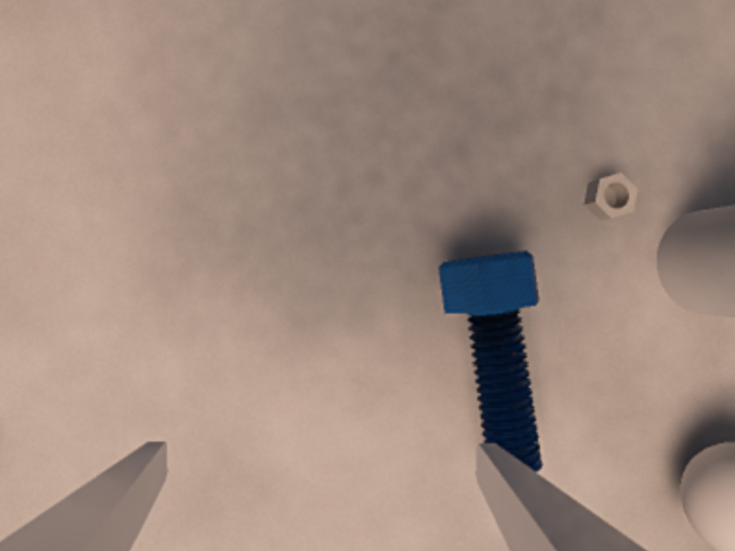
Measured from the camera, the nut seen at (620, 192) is 23.3 centimeters away.
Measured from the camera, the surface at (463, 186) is 22.6 centimeters away.
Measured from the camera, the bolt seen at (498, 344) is 20.3 centimeters away.
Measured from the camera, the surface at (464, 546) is 22.5 centimeters away.
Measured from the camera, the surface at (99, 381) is 20.2 centimeters away.
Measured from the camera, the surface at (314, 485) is 21.6 centimeters away.
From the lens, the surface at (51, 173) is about 20.0 centimeters away.
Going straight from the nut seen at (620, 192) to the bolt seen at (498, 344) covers 8.5 centimeters.
